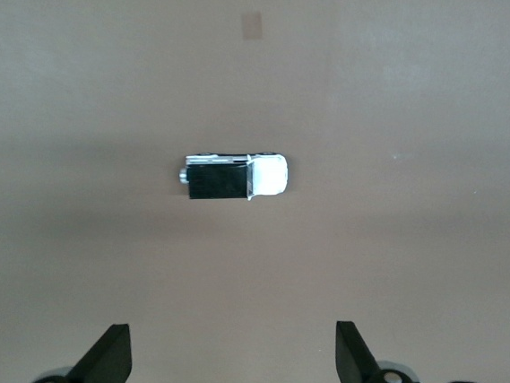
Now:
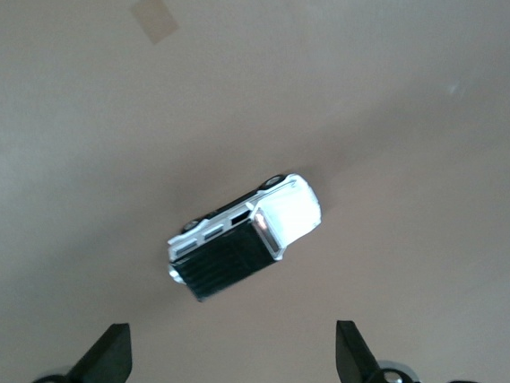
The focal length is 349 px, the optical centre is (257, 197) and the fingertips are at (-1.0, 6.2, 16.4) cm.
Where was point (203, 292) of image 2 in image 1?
[195, 194]
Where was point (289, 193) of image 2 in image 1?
[274, 163]
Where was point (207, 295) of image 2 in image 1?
[197, 197]
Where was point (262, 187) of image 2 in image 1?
[259, 153]
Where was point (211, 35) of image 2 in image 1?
[277, 52]
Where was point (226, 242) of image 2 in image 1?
[225, 169]
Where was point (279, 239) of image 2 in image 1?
[254, 187]
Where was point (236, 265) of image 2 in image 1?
[224, 187]
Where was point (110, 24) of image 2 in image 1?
[225, 16]
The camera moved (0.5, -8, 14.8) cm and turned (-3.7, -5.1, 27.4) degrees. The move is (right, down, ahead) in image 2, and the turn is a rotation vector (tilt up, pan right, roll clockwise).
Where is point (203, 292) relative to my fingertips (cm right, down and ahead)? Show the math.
Same point in image 1: (195, 194)
Lens distortion: small
Corrected for the turn = (195, 194) rotated by (3.7, 5.1, -27.4) degrees = (226, 194)
Shift in y = 194 - 292 = -98 px
Pixels from centre = 194 - 197 = -3 px
Depth = (focal length · move down - pixels from centre · move ahead) / shift = (349 · (-8) - (-3) · 14.8) / (-98) = (-2792 - (-44.4)) / (-98) = -2747.6 / (-98) = 28.0 cm
Right of the camera = (x - centre x) · depth / focal length = (203 - 257) · 28.0 / 349 = -4.3 cm
Down from the camera = (y - centre y) · depth / focal length = (292 - 197) · 28.0 / 349 = 7.6 cm
Offset = (right, down, depth) - fingertips = (-4.3, 7.6, 28.0) - (-1.0, 6.2, 16.4) = (-3.3, 1.4, 11.6) cm
Between the fingers? no
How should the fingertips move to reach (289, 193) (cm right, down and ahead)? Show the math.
Same point in image 1: (274, 163)
Lens distortion: small
Corrected for the turn = (274, 163) rotated by (3.7, 5.1, -27.4) degrees = (281, 129)
Shift in y = 129 - 193 = -64 px
Pixels from centre = 129 - 197 = -68 px
Depth = (focal length · move down - pixels from centre · move ahead) / shift = (349 · (-8) - (-68) · 14.8) / (-64) = (-2792 - (-1006.4)) / (-64) = -1785.6 / (-64) = 27.9 cm
Right of the camera = (x - centre x) · depth / focal length = (289 - 257) · 27.9 / 349 = 2.6 cm
Down from the camera = (y - centre y) · depth / focal length = (193 - 197) · 27.9 / 349 = -0.3 cm
Offset = (right, down, depth) - fingertips = (2.6, -0.3, 27.9) - (-1.0, 6.2, 16.4) = (3.6, -6.5, 11.5) cm
Between the fingers? no
